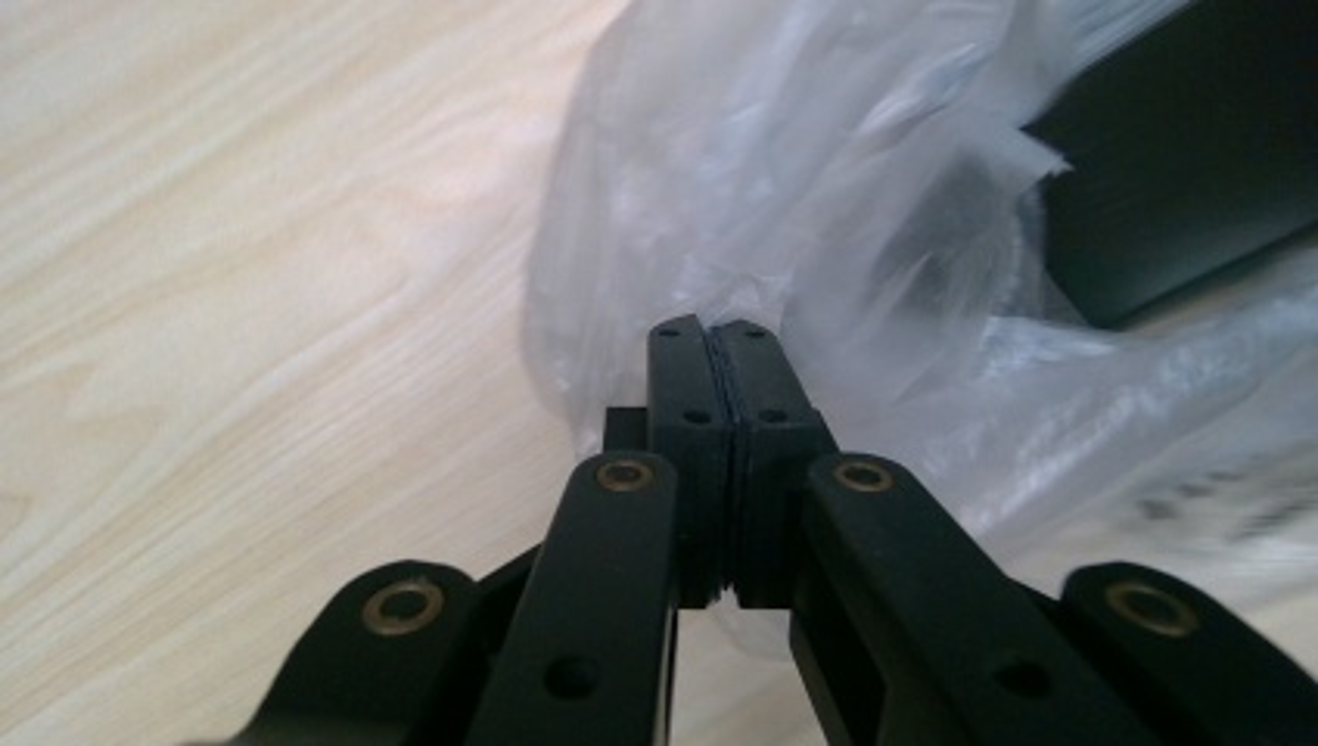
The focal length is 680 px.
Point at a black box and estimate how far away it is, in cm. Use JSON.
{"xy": [1195, 172], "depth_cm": 14.0}
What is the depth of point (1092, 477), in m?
0.134
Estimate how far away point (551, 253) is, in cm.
16.2
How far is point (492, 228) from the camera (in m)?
0.164
